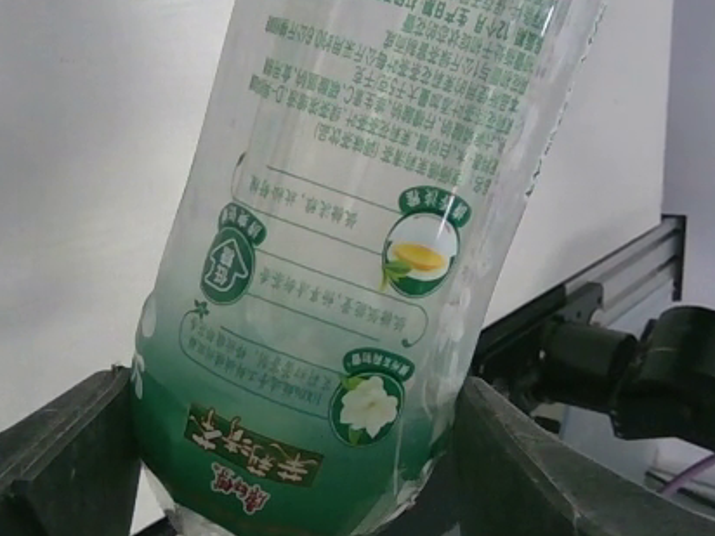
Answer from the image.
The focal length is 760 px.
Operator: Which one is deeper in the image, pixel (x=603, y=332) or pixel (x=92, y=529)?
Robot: Pixel (x=603, y=332)
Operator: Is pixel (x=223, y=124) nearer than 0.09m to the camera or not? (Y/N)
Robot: N
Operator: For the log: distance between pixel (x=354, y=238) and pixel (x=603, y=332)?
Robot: 0.483m
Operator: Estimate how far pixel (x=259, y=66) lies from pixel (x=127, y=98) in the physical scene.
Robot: 0.191m
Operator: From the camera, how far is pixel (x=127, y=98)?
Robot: 0.286m
